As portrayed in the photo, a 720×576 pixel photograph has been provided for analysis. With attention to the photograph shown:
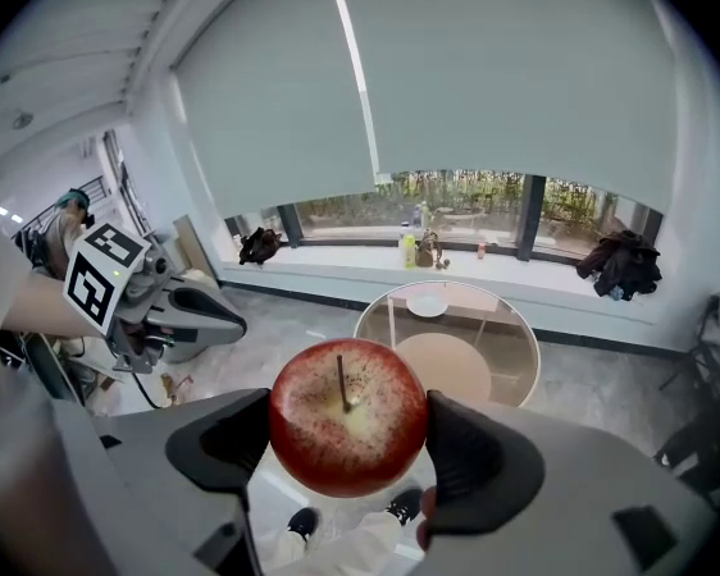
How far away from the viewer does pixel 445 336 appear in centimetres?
65.7

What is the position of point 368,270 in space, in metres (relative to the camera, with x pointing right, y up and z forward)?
(0.055, 0.113, 1.258)

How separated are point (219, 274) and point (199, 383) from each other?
1599mm

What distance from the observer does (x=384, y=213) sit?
4.706 ft

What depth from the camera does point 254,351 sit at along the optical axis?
134.3 centimetres

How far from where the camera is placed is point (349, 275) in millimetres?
1344

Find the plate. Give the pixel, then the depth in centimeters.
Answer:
(425,304), 77.5 centimeters

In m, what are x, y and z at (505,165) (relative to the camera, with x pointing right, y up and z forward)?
(0.758, 0.632, 0.792)

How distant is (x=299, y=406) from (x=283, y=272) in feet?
5.530

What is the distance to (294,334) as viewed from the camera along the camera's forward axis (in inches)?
56.84

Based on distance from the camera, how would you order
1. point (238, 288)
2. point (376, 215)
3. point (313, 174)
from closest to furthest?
point (313, 174), point (376, 215), point (238, 288)

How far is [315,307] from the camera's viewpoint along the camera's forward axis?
167.6 centimetres

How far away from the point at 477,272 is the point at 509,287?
0.196m

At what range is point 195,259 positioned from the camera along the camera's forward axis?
7.309 feet

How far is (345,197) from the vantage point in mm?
1473

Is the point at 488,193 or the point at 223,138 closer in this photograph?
the point at 488,193

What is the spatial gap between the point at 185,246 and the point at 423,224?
10.260 feet

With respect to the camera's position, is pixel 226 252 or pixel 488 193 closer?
pixel 488 193

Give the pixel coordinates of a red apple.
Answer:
(349, 414)
